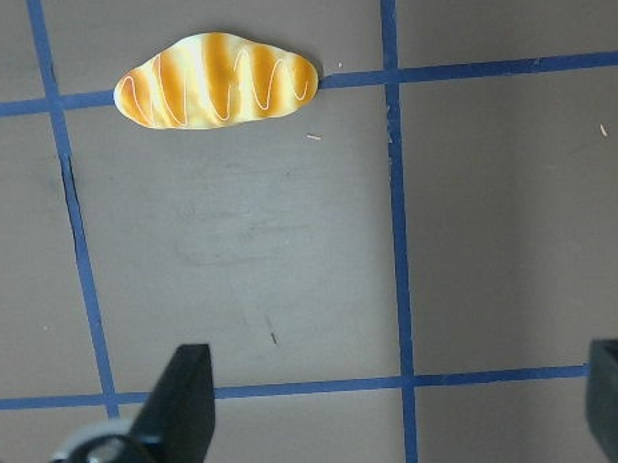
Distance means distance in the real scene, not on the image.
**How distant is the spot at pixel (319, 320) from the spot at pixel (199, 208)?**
12.6 cm

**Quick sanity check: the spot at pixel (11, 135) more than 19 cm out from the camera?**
Yes

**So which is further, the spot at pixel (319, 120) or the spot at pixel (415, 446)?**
The spot at pixel (415, 446)

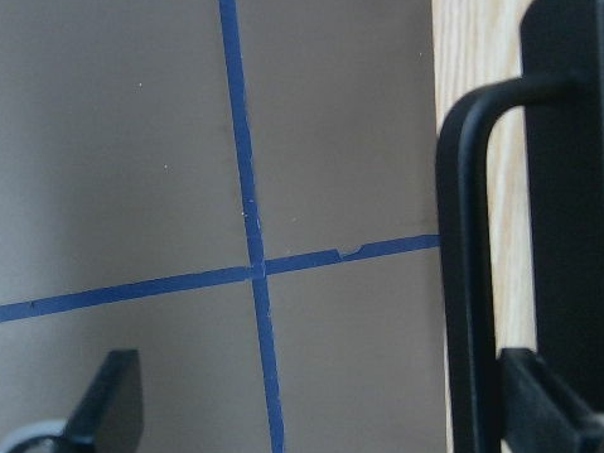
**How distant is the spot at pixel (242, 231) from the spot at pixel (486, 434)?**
24.5 cm

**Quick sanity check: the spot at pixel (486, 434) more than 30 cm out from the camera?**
No

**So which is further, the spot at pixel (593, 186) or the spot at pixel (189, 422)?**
The spot at pixel (189, 422)

